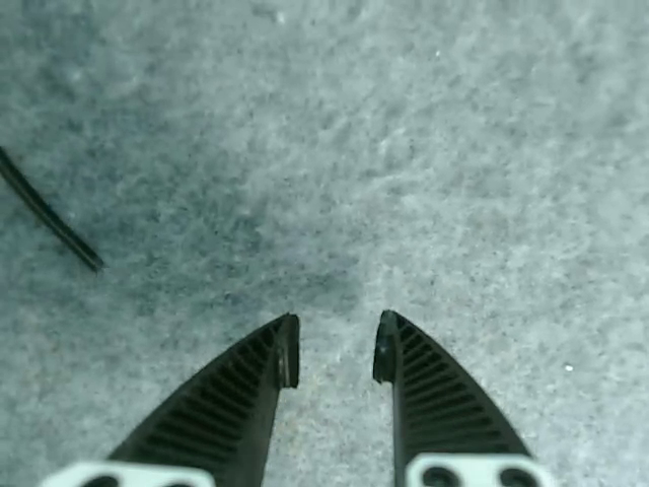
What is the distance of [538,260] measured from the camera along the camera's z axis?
0.134 m

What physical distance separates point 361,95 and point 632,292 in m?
0.098

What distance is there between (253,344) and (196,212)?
4.5 cm

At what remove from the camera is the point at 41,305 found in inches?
5.35

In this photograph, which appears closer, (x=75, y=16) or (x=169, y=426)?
(x=169, y=426)

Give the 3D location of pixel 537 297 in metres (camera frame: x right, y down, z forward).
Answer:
(0.060, 0.016, 0.136)

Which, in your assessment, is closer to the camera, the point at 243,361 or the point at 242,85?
the point at 243,361

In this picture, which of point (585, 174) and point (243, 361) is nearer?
point (243, 361)

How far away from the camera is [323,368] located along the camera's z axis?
13.9 cm

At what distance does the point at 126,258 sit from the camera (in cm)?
13.4

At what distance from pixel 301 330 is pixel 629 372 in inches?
3.95

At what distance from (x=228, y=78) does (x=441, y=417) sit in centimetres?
10.0

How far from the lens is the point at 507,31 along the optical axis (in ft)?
0.410

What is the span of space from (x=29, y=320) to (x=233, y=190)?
73 millimetres

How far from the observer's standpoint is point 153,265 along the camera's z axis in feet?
0.440

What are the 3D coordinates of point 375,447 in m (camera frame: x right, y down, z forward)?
(0.012, 0.063, 0.142)

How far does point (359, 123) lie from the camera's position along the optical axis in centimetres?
12.8

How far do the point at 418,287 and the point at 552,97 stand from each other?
6.5 cm

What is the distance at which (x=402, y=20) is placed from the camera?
124 millimetres

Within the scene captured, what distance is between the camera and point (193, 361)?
138 millimetres

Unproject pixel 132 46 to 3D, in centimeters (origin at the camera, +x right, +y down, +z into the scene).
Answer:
(-5.5, -5.4, 12.5)
